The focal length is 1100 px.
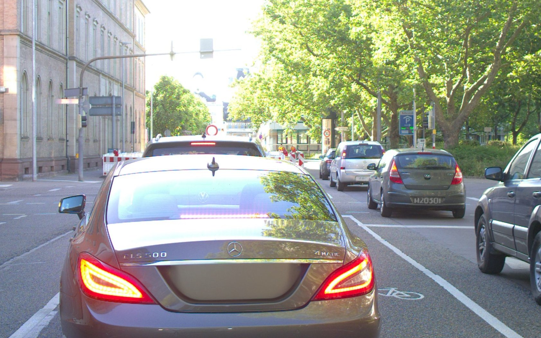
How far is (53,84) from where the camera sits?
4998 cm

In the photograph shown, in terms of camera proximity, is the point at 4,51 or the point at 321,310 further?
the point at 4,51

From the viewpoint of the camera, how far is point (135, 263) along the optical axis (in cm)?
566

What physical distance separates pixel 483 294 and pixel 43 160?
3792 cm

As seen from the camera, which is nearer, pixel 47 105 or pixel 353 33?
pixel 47 105

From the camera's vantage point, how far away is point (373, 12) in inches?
2120

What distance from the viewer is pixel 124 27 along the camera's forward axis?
241ft

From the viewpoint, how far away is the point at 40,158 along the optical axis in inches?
1839

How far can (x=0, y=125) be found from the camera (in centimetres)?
4401

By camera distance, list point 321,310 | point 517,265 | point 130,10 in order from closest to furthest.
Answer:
1. point 321,310
2. point 517,265
3. point 130,10

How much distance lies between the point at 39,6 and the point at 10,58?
12.0ft

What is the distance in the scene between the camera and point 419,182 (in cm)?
2271

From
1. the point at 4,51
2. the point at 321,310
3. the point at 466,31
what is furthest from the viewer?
the point at 466,31

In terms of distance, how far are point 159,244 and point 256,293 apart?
0.57m

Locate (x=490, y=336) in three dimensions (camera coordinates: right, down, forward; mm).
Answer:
(1785, 1352, 8987)

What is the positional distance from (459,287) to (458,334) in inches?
119

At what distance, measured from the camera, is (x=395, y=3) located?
47.2 meters

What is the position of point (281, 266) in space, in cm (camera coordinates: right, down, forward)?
(6, 51, 578)

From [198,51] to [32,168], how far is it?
879 cm

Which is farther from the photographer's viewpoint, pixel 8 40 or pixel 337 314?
pixel 8 40

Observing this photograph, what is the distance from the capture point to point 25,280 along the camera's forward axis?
1258cm

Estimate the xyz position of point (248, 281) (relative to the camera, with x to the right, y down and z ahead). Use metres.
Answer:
(-0.11, 0.58, 5.75)

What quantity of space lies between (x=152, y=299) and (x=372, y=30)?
51857 millimetres
